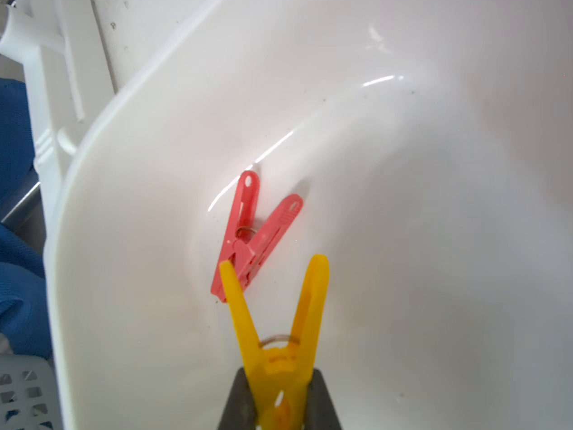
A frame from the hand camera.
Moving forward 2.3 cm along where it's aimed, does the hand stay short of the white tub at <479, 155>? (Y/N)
Y.
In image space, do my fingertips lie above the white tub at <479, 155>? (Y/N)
N.
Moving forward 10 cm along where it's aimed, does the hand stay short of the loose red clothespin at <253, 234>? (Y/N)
N.
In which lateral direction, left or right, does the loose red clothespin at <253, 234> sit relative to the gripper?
Left.
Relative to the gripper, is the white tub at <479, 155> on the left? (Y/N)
N.
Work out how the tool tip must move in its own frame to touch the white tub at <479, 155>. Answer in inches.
Right by 2.6 in; up by 2.3 in; forward by 1.6 in.
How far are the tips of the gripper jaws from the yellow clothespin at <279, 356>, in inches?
~0.5 in.
